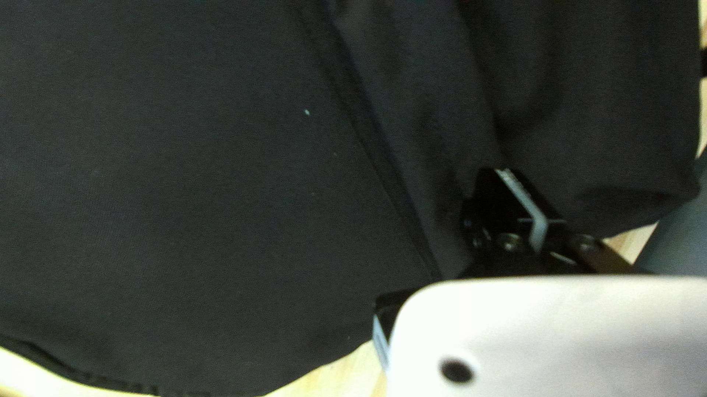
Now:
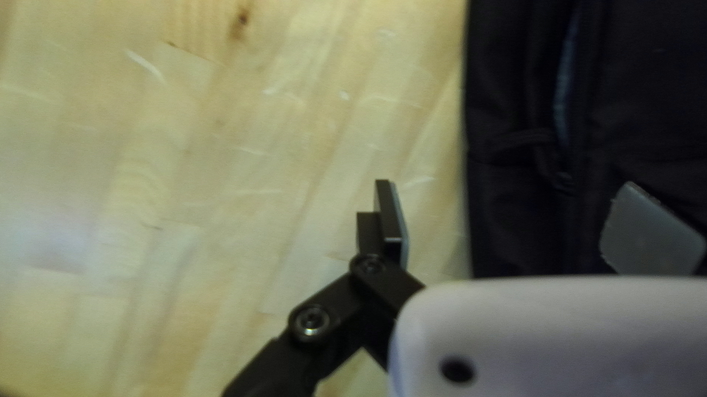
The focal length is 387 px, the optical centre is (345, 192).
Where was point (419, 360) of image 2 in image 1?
on the gripper
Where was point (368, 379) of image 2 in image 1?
out of view
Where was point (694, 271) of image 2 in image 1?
on the gripper
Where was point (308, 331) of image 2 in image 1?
on the gripper
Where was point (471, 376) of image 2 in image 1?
on the gripper
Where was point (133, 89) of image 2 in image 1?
out of view
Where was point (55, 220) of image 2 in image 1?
out of view
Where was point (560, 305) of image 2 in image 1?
on the gripper
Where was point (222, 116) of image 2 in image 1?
out of view
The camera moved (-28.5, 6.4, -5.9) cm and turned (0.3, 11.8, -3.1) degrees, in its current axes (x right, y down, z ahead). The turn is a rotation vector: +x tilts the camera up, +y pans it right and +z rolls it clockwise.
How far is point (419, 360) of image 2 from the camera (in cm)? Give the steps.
Same point in image 1: it moves with the camera, so can't triangulate
Depth ≈ 7.3 cm
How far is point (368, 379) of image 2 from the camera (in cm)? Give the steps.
Same point in image 1: out of view, so can't triangulate
Depth ≈ 35.3 cm
